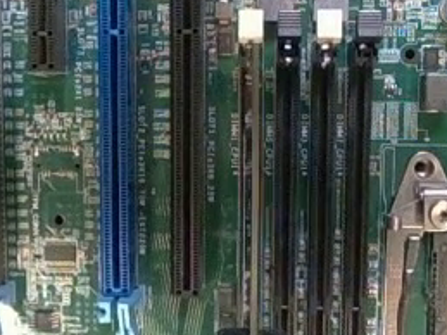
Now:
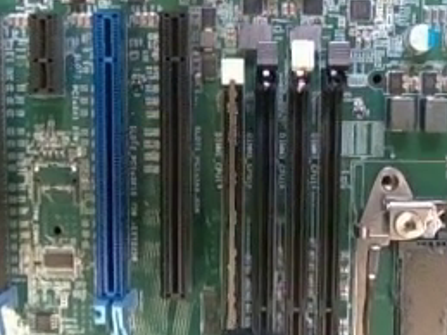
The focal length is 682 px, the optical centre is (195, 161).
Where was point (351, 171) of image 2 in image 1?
[381, 156]
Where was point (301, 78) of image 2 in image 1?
[326, 52]
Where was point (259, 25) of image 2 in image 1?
out of view
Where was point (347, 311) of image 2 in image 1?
[376, 310]
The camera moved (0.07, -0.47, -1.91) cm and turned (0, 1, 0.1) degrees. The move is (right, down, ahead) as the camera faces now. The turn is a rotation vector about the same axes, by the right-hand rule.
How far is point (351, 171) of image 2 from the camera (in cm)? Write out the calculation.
Same point in image 1: (381, 156)
Lens distortion: small
Corrected for the turn = (381, 156) rotated by (0, -1, -0.1) degrees = (368, 156)
Parallax in x = 368 − 351 = 17 px
Pixels from centre = 368 − 195 = 173 px
Depth = (focal length × move right − pixels from centre × move ahead) / parallax = (682 × 0.07 − 173 × (-1.91)) / 17 = (47.74 − (-330.43)) / 17 = 378.17 / 17 = 22.2 cm
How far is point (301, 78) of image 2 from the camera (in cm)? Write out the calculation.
Same point in image 1: (326, 52)
Lens distortion: small
Corrected for the turn = (326, 52) rotated by (0, -1, -0.1) degrees = (314, 52)
Parallax in y = 52 − 78 = -26 px
Pixels from centre = 52 − 161 = -109 px
Depth = (focal length × move down − pixels from centre × move ahead) / parallax = (682 × (-0.47) − (-109) × (-1.91)) / (-26) = (-320.54 − 208.19) / (-26) = -528.73 / (-26) = 20.3 cm
